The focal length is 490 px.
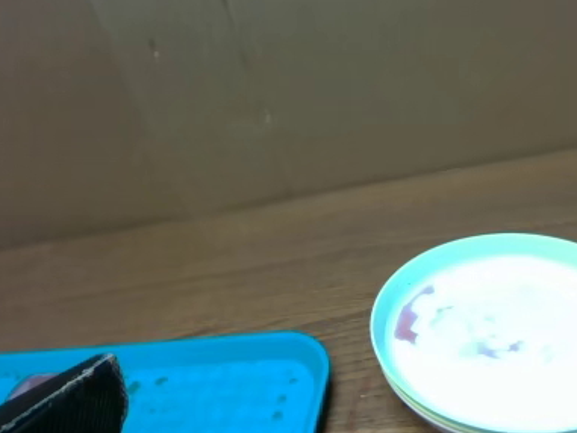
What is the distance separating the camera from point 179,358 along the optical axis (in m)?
0.417

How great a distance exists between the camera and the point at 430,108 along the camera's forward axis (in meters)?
0.572

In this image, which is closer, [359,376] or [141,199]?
[359,376]

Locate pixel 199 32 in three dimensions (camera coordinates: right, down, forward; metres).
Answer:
(-0.102, -0.214, 0.582)

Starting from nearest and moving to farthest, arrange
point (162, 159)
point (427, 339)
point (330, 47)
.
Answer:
point (427, 339)
point (330, 47)
point (162, 159)

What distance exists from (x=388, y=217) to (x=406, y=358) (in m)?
0.236

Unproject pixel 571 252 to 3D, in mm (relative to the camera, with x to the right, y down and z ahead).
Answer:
(214, 27, 347)

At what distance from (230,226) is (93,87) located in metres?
0.244

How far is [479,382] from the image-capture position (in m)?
0.294

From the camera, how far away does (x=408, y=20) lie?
52.7 cm

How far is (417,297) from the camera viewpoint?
0.373 metres

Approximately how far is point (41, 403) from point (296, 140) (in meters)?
0.567

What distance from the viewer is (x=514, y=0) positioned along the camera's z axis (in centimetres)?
49.3

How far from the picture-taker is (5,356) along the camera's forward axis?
0.486m

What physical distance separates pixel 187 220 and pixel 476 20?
0.454 m

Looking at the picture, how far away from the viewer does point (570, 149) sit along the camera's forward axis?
557 millimetres

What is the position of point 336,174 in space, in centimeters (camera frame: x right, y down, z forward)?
(6.5, -5.5, 64.3)

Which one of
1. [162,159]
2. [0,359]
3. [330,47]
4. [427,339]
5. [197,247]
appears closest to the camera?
[427,339]

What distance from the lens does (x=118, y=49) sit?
613 millimetres

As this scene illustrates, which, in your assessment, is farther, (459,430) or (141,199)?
(141,199)

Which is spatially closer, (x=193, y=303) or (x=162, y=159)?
(x=193, y=303)

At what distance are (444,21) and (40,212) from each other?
2.053 feet

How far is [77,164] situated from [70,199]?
6.3cm
